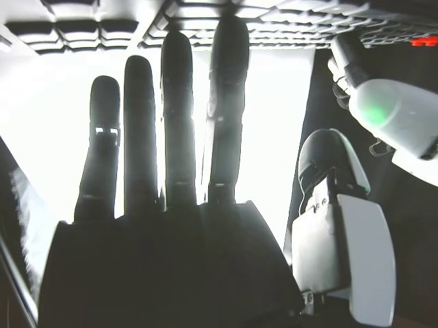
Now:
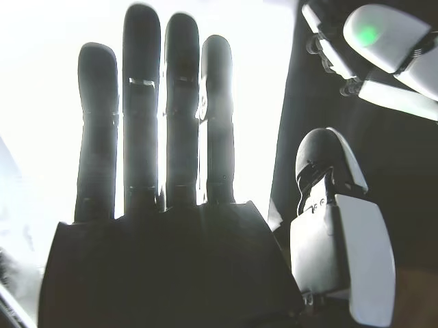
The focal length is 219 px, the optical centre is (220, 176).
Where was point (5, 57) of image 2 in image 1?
[41, 133]
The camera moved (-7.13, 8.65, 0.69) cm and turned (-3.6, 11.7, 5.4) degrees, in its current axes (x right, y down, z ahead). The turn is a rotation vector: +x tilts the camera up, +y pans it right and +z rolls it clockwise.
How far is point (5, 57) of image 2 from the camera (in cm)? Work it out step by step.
Match in image 1: (41, 133)
Lens distortion: too large to triangulate
Estimated depth: about 23.6 cm
